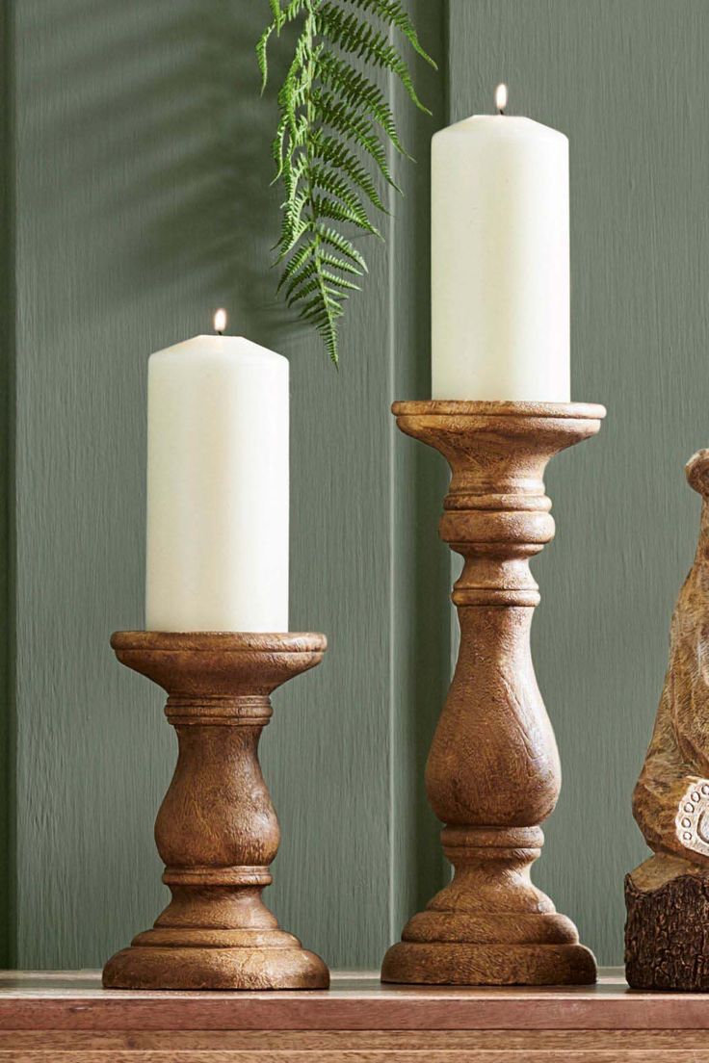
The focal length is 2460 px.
<question>How far does the camera sit from the candle holder at (x=492, y=707) in cm? Leave out the unit.</question>
<answer>123</answer>
<question>Where along the depth axis is the short white candle at (x=216, y=487), counting from the camera in cm? Leave out the unit.</question>
<answer>123</answer>
<question>Determine the distance from the short white candle at (x=216, y=487) to the candle holder at (x=492, y=707). Use cm. Leave out the unit.</question>
<answer>18</answer>
<question>Report the point-to-point distance between the spot at (x=309, y=757) and the spot at (x=469, y=515). Use cm. Leave out the unit.</question>
<answer>24</answer>
<question>The spot at (x=228, y=254) and the spot at (x=163, y=330): distance in cm? Leave out the unit.</question>
<answer>6</answer>
